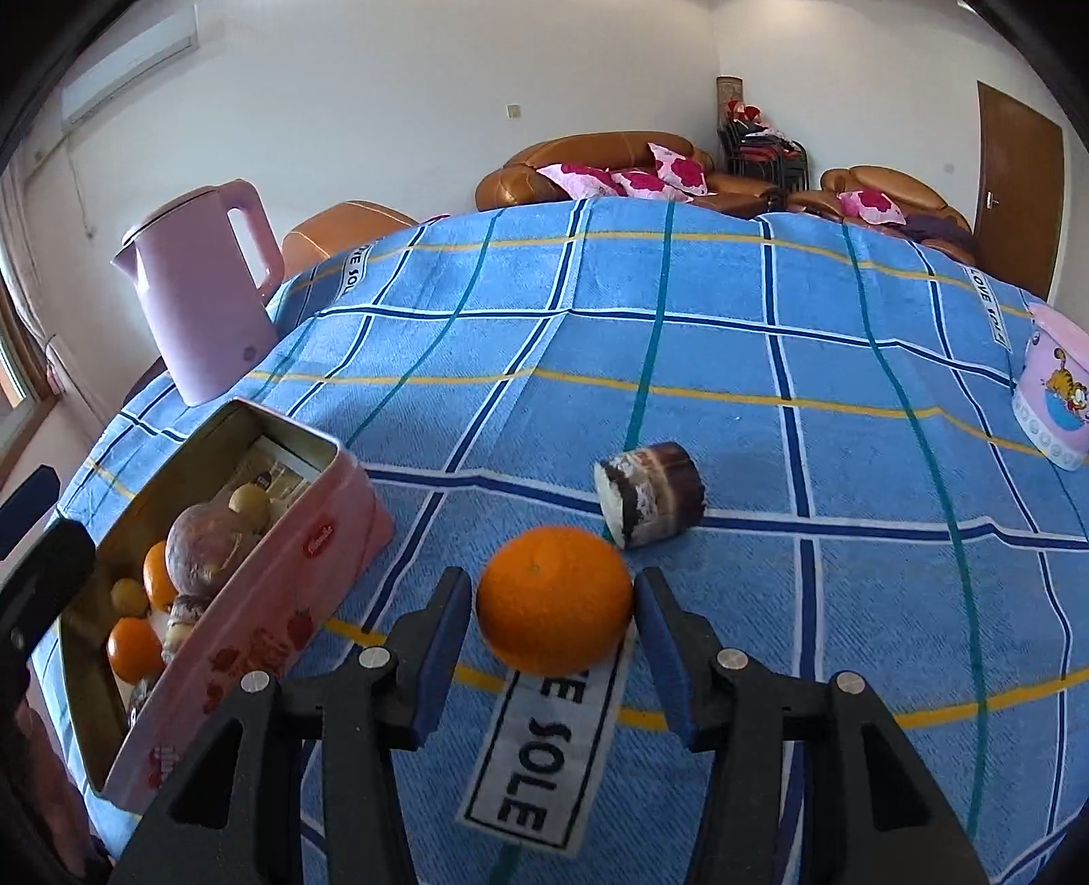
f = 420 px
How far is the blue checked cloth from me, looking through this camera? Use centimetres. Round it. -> ~13 centimeters
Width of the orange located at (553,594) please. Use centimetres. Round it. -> ~4 centimeters
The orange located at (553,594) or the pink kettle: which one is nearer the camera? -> the orange
